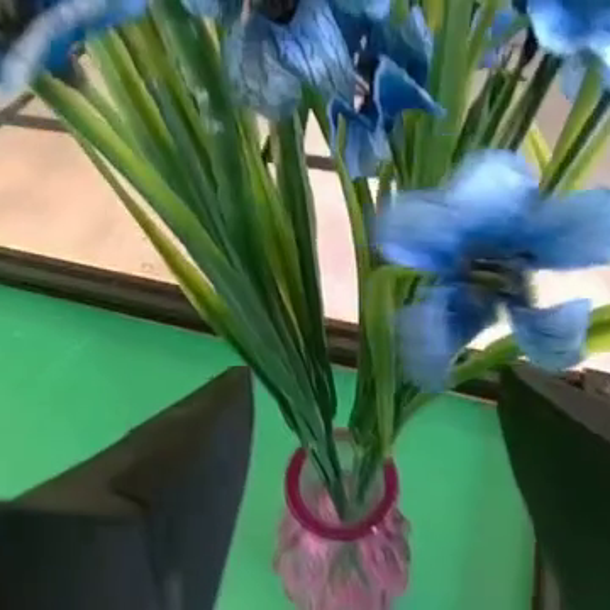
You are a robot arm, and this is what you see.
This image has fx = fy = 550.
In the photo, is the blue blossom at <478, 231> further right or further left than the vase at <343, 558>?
right
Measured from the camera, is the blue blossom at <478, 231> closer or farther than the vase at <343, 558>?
closer
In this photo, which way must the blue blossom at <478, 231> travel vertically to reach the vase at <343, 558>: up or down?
down
